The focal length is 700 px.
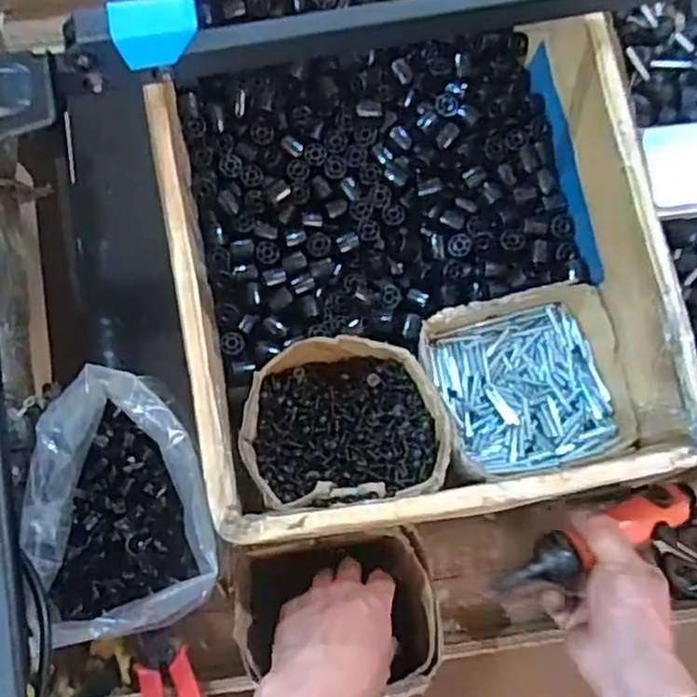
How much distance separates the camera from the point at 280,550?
580mm

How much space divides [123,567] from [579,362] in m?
0.414

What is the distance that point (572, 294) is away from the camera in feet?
1.954

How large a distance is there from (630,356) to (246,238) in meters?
0.337

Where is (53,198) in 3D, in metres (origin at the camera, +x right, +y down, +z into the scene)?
(-0.312, -0.156, 0.724)

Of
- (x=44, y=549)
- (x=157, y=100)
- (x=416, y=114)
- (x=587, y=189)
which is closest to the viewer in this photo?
(x=44, y=549)

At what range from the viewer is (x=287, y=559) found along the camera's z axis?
1.970 feet

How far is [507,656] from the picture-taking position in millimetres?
1135

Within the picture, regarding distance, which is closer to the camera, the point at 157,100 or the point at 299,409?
the point at 157,100

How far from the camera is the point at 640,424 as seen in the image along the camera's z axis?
0.558m

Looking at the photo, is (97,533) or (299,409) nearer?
(97,533)

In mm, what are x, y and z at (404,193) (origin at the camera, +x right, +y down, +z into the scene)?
(50, -140, 653)

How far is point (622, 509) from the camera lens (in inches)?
24.03

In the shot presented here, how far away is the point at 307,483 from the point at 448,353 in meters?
0.168

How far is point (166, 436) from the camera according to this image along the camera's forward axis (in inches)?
18.80

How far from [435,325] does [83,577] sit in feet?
1.100

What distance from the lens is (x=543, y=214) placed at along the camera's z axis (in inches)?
25.01

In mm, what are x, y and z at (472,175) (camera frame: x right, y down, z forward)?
(109, -151, 640)

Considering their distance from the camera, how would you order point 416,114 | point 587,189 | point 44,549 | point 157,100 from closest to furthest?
point 44,549
point 157,100
point 587,189
point 416,114

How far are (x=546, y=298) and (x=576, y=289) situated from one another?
24 millimetres

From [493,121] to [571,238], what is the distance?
5.03 inches

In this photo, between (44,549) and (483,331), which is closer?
(44,549)

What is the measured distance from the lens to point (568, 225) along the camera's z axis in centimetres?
62.9
